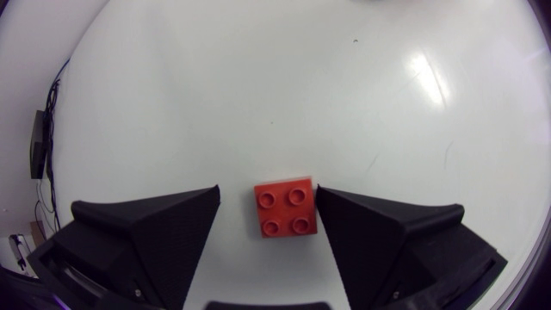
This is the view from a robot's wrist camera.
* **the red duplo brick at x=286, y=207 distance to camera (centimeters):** 10.0
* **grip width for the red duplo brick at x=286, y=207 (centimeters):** 3.1
